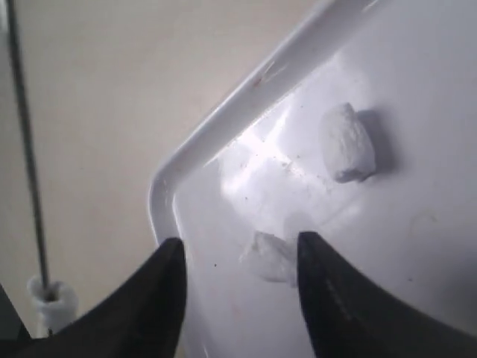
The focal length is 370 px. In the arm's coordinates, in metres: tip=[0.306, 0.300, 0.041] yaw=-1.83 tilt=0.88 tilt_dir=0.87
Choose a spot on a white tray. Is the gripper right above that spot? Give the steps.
White tray: pixel (398, 60)
Going straight down, the gripper lands at: (331, 242)
Gap right in the image ≈ 0.025 m
Gap up in the image ≈ 0.073 m
Image right, in the arm's axes = (cos(yaw), sin(yaw)) = (cos(-1.83), sin(-1.83)) = (-0.256, -0.967)
Image up, in the arm's axes = (-sin(yaw), cos(yaw)) = (0.967, -0.256)
Move = gap right · image right + gap up · image up = 0.025 · (-0.256, -0.967) + 0.073 · (0.967, -0.256) = (0.064, -0.043) m
Goal = tip + move = (0.306, 0.300) + (0.064, -0.043) = (0.370, 0.257) m
Distance to move = √(0.064² + (-0.043)²) = 0.077 m
Lined up (within 0.02 m)? 0.077 ≥ 0.02, so no
